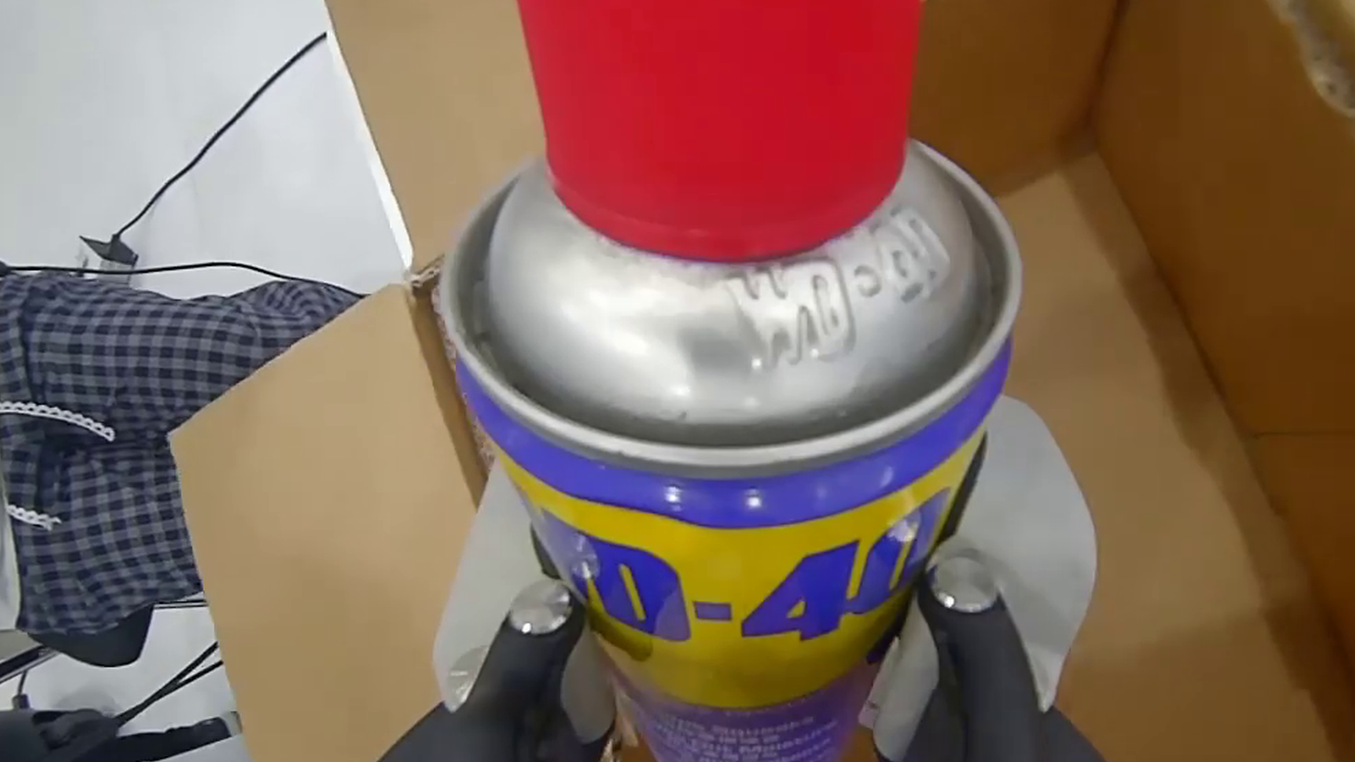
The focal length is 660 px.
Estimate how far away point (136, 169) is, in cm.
135.6
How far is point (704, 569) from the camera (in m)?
0.071
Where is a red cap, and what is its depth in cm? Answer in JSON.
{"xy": [710, 6], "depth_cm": 4.6}
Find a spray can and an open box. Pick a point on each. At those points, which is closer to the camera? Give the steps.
Spray can: pixel (733, 321), depth ≈ 6.1 cm
Open box: pixel (1280, 224), depth ≈ 16.0 cm
Depths: 6.1 < 16.0
Closer to the camera: spray can
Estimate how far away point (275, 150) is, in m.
1.227
